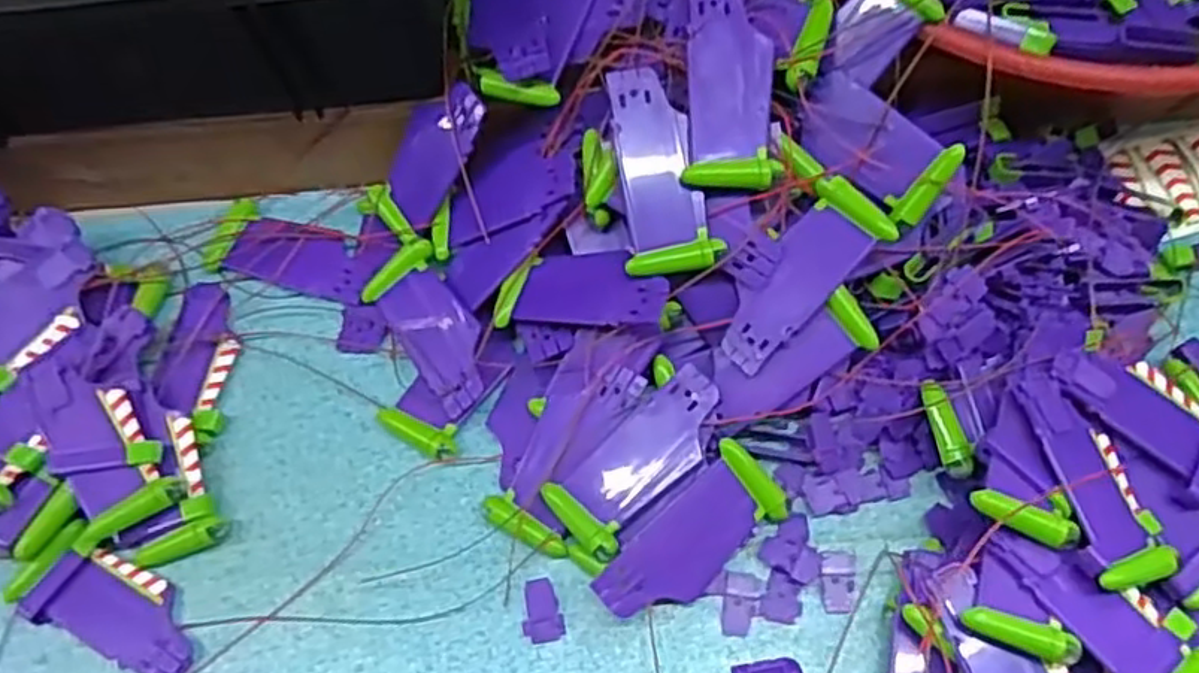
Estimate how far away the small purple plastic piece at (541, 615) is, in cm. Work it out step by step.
Edges: (534, 578), (547, 644)
Physical size ≈ 2.9 cm
Apparent size = √((547 - 534)² + (644 - 578)²) = 67 px
Focal length ≈ 890 px
Distance = focal length · physical size / apparent size = 890 · 2.9 / 67 = 38.5 cm
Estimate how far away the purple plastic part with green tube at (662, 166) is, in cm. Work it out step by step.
Edges: (647, 67), (672, 275)
Physical size ≈ 9.2 cm
Apparent size = √((672 - 647)² + (275 - 67)²) = 209 px
Distance = focal length · physical size / apparent size = 890 · 9.2 / 209 = 39.2 cm
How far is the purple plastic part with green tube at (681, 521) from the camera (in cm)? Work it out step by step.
Edges: (612, 613), (765, 468)
Physical size ≈ 9.2 cm
Apparent size = √((765 - 612)² + (613 - 468)²) = 211 px
Distance = focal length · physical size / apparent size = 890 · 9.2 / 211 = 38.8 cm
